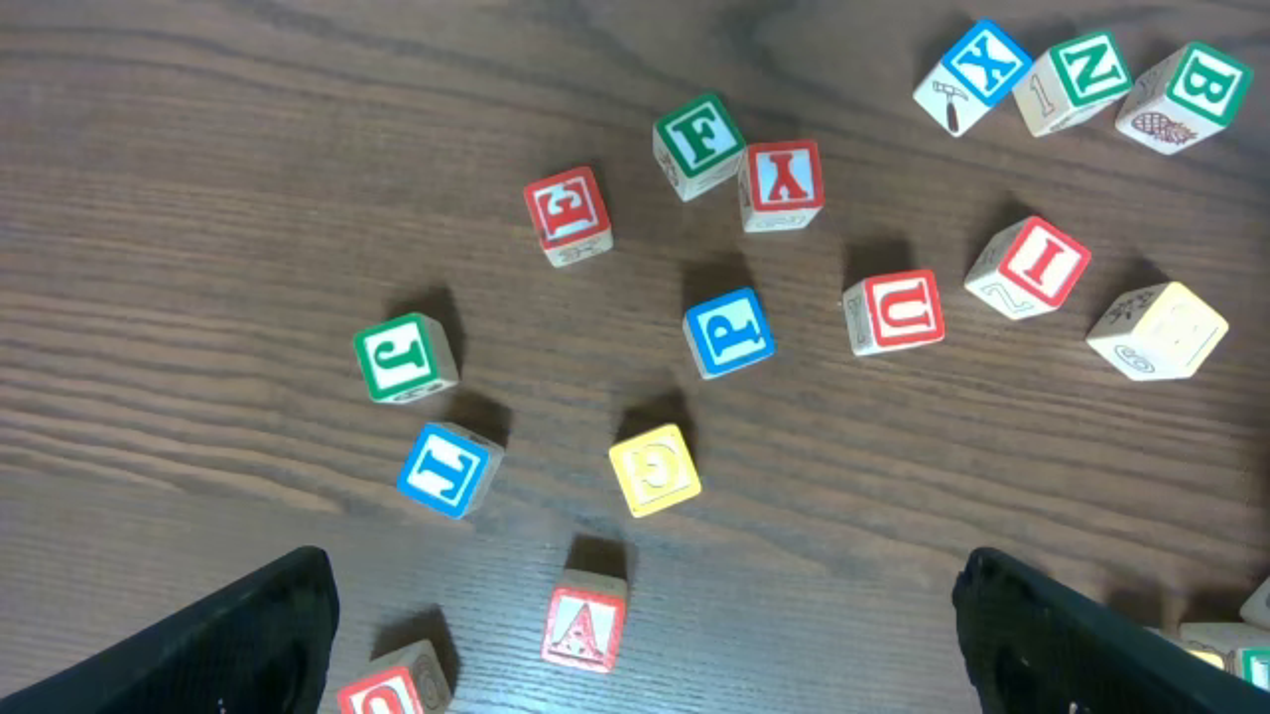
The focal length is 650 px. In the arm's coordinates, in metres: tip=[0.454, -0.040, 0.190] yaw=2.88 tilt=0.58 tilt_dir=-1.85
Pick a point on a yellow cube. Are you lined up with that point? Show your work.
Yellow cube: pixel (649, 457)
Going straight down, the gripper lands at: (630, 490)
Offset right in the picture: about 0.008 m
Offset up in the picture: about 0.013 m
Picture right, in the arm's axes = (cos(yaw), sin(yaw)) = (cos(2.88), sin(2.88)) = (-0.966, 0.259)
Picture up, in the arm's axes = (-sin(yaw), cos(yaw)) = (-0.259, -0.966)
Move = offset right * picture right + offset up * picture up = 0.008 * (-0.966, 0.259) + 0.013 * (-0.259, -0.966) = (-0.011, -0.010) m
Goal = tip + move = (0.454, -0.040) + (-0.011, -0.010) = (0.443, -0.050) m
Distance to move = sqrt((-0.011)^2 + (-0.010)^2) = 0.015 m
Lined up (within 0.02 m)? 0.015 < 0.02, so yes
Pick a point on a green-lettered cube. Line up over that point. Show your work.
Green-lettered cube: pixel (403, 346)
Going straight down, the gripper lands at: (630, 490)
Offset right in the picture: about -0.094 m
Offset up in the picture: about 0.058 m
Picture right, in the arm's axes = (cos(yaw), sin(yaw)) = (cos(2.88), sin(2.88)) = (-0.966, 0.259)
Picture up, in the arm's axes = (-sin(yaw), cos(yaw)) = (-0.259, -0.966)
Move = offset right * picture right + offset up * picture up = -0.094 * (-0.966, 0.259) + 0.058 * (-0.259, -0.966) = (0.076, -0.080) m
Goal = tip + move = (0.454, -0.040) + (0.076, -0.080) = (0.530, -0.120) m
Distance to move = sqrt(0.076^2 + (-0.080)^2) = 0.110 m
Lined up already (within 0.02 m)? 0.110 >= 0.02, so no
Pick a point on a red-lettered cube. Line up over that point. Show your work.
Red-lettered cube: pixel (562, 197)
Going straight down, the gripper lands at: (630, 490)
Offset right in the picture: about -0.030 m
Offset up in the picture: about 0.121 m
Picture right, in the arm's axes = (cos(yaw), sin(yaw)) = (cos(2.88), sin(2.88)) = (-0.966, 0.259)
Picture up, in the arm's axes = (-sin(yaw), cos(yaw)) = (-0.259, -0.966)
Move = offset right * picture right + offset up * picture up = -0.030 * (-0.966, 0.259) + 0.121 * (-0.259, -0.966) = (-0.002, -0.125) m
Goal = tip + move = (0.454, -0.040) + (-0.002, -0.125) = (0.452, -0.165) m
Distance to move = sqrt((-0.002)^2 + (-0.125)^2) = 0.125 m
Lined up already (within 0.02 m)? 0.125 >= 0.02, so no
